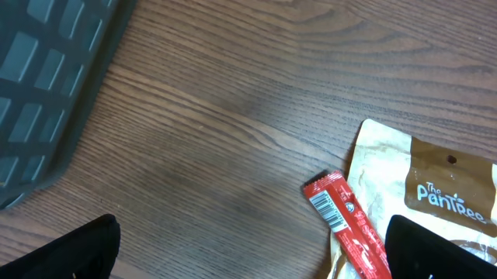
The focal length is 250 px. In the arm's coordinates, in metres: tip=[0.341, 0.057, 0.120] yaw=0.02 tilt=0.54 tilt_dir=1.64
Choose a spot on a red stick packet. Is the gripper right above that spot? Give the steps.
Red stick packet: pixel (328, 193)
Where the gripper would land: (252, 190)
Gap right in the picture ≈ 0.063 m
Gap up in the picture ≈ 0.000 m
Picture right, in the arm's axes = (cos(yaw), sin(yaw)) = (cos(0.02), sin(0.02)) = (1.000, 0.020)
Picture up, in the arm's axes = (-sin(yaw), cos(yaw)) = (-0.020, 1.000)
Move = gap right × picture right + gap up × picture up = 0.063 × (1.000, 0.020) + 0.000 × (-0.020, 1.000) = (0.063, 0.001) m
Goal = tip + move = (0.341, 0.057) + (0.063, 0.001) = (0.404, 0.058) m
Distance to move = √(0.063² + 0.001²) = 0.063 m
Lined up (within 0.02 m)? 0.063 ≥ 0.02, so no
